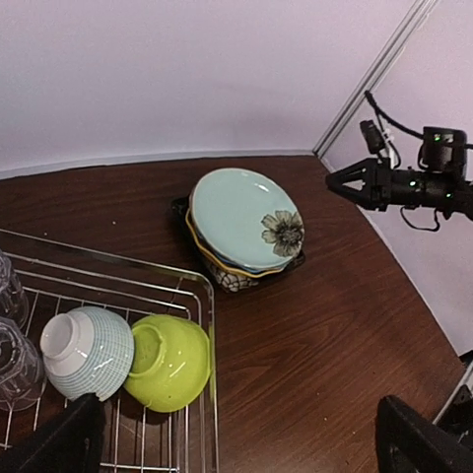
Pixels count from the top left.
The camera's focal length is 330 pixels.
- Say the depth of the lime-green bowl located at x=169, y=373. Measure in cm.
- 30.0 cm.
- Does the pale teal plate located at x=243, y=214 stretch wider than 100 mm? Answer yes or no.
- yes
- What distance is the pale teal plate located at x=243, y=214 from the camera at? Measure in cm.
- The pale teal plate located at x=243, y=214 sits about 54.4 cm away.
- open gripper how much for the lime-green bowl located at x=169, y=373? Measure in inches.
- Best guess: 3.1 in.
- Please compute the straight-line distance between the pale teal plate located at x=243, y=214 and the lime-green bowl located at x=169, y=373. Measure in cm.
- Around 31.0 cm.
